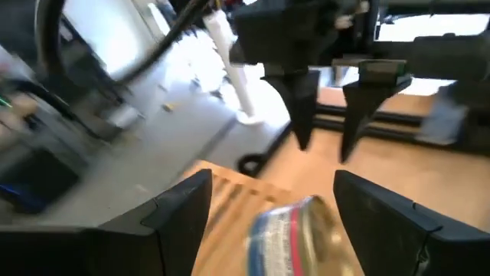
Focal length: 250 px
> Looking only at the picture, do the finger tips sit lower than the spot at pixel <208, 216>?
no
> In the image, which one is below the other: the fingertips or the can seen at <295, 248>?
the can seen at <295, 248>
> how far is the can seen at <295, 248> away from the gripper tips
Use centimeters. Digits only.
4.9
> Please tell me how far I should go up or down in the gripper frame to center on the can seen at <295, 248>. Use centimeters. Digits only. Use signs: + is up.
-4.5
